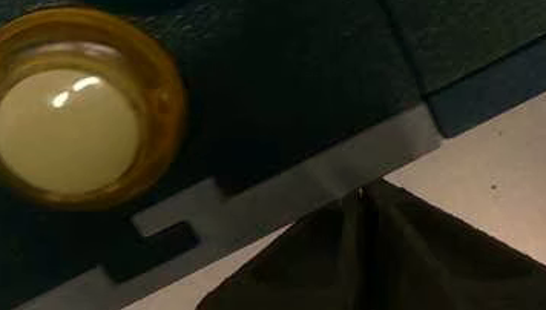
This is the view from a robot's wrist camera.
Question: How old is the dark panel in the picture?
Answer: Can't tell from the photo.

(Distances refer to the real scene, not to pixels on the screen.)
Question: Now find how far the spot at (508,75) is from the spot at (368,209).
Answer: Approx. 1.4 in.

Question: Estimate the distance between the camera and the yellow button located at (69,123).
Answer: Approx. 3.9 in.

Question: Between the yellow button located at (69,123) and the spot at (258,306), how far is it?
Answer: Approx. 1.5 in.

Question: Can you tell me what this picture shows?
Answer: A close-up of a dark surface with a round amber-and-cream piece and a notched grey strip, with dark gripper fingers reaching in from below against a pale background.

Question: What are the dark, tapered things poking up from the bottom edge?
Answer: Probably the gripper's fingers.

